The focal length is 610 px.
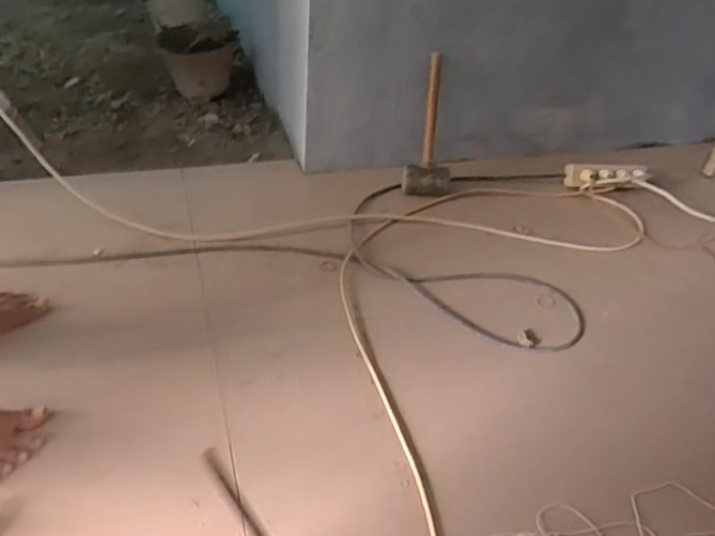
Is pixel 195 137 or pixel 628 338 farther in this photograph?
pixel 195 137

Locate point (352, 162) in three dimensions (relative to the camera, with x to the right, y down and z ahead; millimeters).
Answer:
(-13, -254, 1455)

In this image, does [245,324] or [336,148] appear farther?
[336,148]

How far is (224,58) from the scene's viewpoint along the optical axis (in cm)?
173.9

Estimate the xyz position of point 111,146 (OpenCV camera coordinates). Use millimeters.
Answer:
(-643, -318, 1585)

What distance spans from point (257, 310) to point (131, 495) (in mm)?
379

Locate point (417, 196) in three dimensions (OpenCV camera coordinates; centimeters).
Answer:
(13.4, -16.0, 135.6)

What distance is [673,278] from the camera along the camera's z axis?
4.075 feet

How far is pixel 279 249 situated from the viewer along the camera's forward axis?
121.2cm

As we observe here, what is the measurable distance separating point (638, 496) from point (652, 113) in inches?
44.54

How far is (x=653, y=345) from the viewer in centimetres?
102.1

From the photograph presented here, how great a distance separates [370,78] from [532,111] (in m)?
0.418

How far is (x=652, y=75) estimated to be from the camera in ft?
5.099

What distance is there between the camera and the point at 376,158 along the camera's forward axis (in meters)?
1.465

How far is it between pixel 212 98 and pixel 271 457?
1236mm

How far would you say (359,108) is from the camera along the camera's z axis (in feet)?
4.508

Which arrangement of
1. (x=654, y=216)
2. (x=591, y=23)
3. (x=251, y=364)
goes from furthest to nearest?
1. (x=591, y=23)
2. (x=654, y=216)
3. (x=251, y=364)

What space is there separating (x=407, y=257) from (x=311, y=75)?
444 mm

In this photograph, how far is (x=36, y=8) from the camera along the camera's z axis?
2353 mm

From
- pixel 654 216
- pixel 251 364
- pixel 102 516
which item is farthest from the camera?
pixel 654 216

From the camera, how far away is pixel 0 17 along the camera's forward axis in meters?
2.266

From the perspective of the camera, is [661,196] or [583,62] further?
[583,62]

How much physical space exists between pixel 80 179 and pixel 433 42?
821mm
